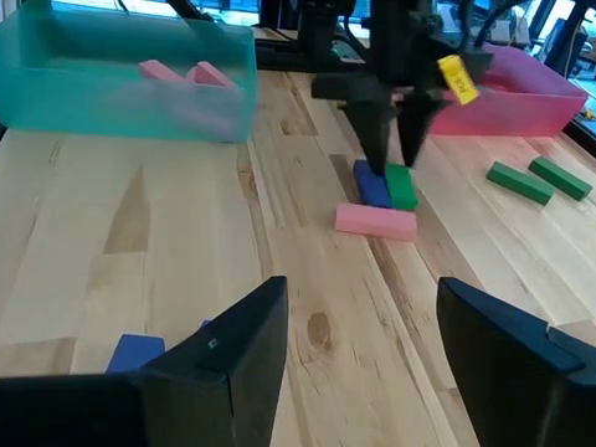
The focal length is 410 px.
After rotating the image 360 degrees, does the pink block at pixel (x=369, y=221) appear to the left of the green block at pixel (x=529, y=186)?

Yes.

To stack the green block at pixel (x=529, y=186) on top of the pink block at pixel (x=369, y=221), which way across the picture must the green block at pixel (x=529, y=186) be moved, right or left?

Left.

